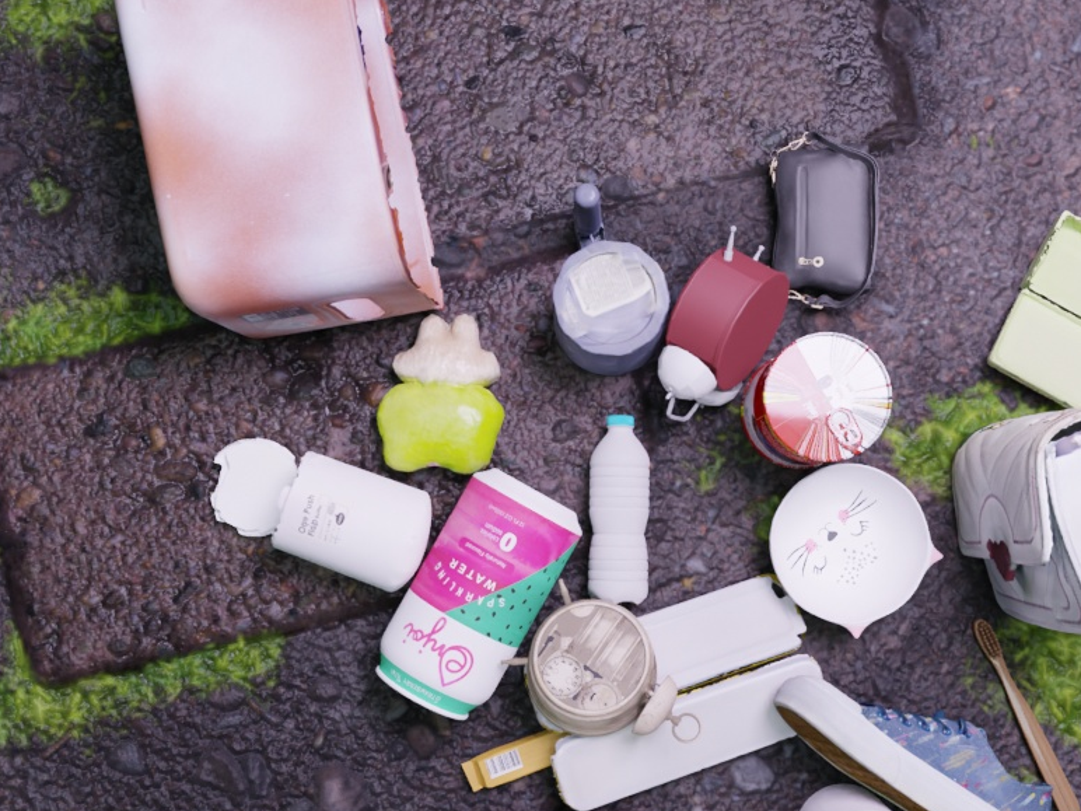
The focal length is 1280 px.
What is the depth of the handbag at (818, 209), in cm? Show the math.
Edge pixels: (816, 133), (816, 307)
Actual size ≈ 12.8 cm
Apparent size = 307 - 133 = 174 px
Depth = focal length × actual size / apparent size = 1280 × 12.8 / 174 = 94.2 cm
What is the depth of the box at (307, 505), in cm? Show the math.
Edge pixels: (213, 460), (428, 537)
Actual size ≈ 16.3 cm
Apparent size = √((428 - 213)² + (537 - 460)²) = 228 px
Depth = focal length × actual size / apparent size = 1280 × 16.3 / 228 = 91.5 cm
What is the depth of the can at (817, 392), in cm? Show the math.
Edge pixels: (743, 399), (893, 399)
Actual size ≈ 10.6 cm
Apparent size = 893 - 743 = 150 px
Depth = focal length × actual size / apparent size = 1280 × 10.6 / 150 = 90.5 cm
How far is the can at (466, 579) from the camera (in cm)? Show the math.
Edge pixels: (534, 489), (414, 702)
Actual size ≈ 17.4 cm
Apparent size = √((534 - 414)² + (702 - 489)²) = 244 px
Depth = focal length × actual size / apparent size = 1280 × 17.4 / 244 = 91.3 cm
